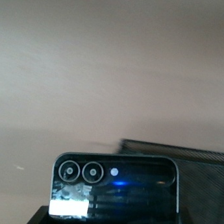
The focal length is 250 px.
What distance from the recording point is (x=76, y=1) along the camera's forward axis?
0.326m

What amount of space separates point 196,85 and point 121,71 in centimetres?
9.9

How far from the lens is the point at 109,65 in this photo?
327 millimetres

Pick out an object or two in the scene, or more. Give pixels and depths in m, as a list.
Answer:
- squarish black phone [114,212]: 0.143 m

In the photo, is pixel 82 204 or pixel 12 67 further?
pixel 12 67

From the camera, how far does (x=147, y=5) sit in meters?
0.319

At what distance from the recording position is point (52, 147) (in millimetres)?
339

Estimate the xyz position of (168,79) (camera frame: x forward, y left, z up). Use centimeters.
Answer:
(32.1, -7.3, 4.2)

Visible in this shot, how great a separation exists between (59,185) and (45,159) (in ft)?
0.662

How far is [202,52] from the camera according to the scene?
0.316 metres

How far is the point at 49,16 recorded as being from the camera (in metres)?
0.330

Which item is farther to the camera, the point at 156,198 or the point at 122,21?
the point at 122,21

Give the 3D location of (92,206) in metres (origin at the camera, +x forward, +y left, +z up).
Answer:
(0.145, 0.011, -0.055)

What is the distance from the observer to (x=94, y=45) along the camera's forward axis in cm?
32.7

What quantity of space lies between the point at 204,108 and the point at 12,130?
25.4 centimetres

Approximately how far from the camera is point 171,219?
139mm

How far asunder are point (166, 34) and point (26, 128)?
0.220 meters

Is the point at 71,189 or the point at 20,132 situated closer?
the point at 71,189
